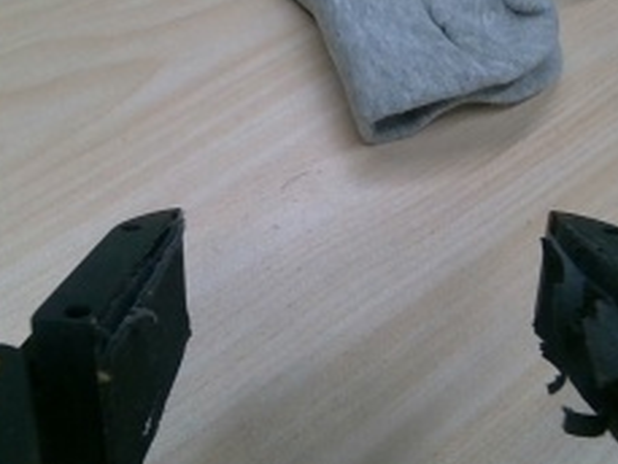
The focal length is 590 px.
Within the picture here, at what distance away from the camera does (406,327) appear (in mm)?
136

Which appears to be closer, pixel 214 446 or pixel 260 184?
pixel 214 446

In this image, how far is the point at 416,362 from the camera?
132 millimetres

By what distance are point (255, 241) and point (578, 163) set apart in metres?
0.094

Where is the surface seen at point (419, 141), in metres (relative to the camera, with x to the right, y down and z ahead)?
(0.031, -0.026, 0.165)

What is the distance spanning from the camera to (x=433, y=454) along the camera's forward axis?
4.79 inches

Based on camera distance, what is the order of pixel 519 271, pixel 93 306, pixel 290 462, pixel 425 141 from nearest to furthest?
pixel 93 306 → pixel 290 462 → pixel 519 271 → pixel 425 141

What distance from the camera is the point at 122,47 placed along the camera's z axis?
17.9cm

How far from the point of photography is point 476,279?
0.143 meters

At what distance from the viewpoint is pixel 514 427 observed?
0.125 meters

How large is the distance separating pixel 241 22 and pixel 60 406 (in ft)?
0.490

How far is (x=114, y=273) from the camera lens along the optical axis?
0.076 meters

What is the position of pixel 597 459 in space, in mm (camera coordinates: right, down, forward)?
(61, 48, 122)

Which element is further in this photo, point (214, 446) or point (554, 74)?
point (554, 74)

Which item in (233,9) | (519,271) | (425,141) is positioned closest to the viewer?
(519,271)

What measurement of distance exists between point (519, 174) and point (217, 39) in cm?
10.0

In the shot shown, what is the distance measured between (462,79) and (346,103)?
35 mm

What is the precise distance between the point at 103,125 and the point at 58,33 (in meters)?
0.042

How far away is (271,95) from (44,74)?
6.7 cm

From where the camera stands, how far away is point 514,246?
0.149 meters

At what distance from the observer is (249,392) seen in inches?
4.99

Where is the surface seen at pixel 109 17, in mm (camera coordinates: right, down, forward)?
(-64, -68, 186)

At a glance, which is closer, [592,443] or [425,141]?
[592,443]
